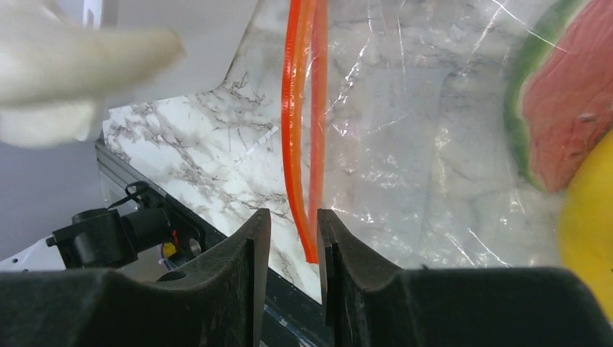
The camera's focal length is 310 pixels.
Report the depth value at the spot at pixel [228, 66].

Roughly 0.323 m from the viewpoint.

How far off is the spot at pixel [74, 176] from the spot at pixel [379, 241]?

Roughly 0.673 m in a straight line.

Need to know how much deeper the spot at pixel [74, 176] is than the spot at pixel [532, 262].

My estimate is 0.451 m.

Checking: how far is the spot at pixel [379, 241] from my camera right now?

The depth is 0.268 m.

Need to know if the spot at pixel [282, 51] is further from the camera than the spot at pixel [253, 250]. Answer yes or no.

Yes.

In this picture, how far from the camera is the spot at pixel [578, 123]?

0.152 m.

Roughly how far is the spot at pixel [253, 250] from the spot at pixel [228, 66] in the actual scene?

Roughly 0.273 m.

